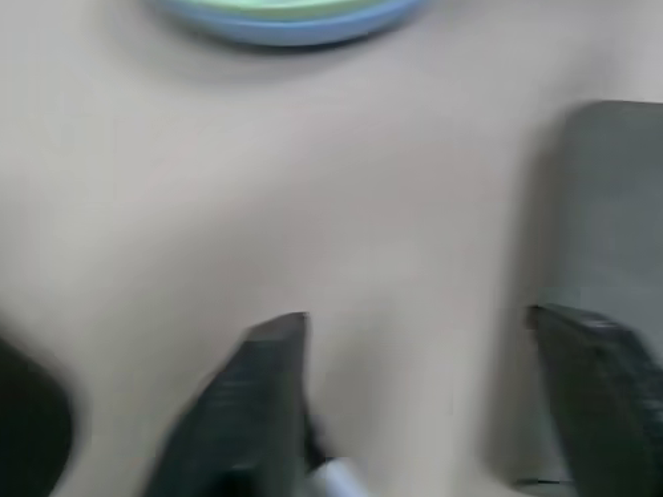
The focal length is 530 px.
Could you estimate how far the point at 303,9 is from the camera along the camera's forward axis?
0.253 meters

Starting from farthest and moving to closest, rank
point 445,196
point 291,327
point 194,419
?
point 445,196
point 291,327
point 194,419

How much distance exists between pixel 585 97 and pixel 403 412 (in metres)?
0.171

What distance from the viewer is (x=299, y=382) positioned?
0.288 feet

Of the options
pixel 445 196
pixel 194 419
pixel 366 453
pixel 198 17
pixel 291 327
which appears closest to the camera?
pixel 194 419

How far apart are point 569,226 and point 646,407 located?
136 mm

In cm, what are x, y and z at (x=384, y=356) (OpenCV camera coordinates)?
(1.9, 3.9, 18.5)

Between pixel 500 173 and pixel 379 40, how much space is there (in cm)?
10.0

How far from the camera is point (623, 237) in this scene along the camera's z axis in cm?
17.8

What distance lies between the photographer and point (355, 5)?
0.834ft

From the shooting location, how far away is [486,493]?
0.157m

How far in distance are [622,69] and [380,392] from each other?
0.649 ft

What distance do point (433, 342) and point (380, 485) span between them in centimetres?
5.2

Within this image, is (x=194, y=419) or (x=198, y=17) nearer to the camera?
(x=194, y=419)

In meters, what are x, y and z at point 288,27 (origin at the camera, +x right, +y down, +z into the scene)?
(-0.020, -0.107, 0.258)

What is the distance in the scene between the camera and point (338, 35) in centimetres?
26.2

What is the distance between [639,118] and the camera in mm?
205

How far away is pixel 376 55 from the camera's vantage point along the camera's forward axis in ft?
0.864

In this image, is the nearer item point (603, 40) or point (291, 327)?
point (291, 327)

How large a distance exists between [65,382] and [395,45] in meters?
0.211

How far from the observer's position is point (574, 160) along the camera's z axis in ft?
0.668

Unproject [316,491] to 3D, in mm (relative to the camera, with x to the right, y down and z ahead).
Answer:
(-5, 77, 164)
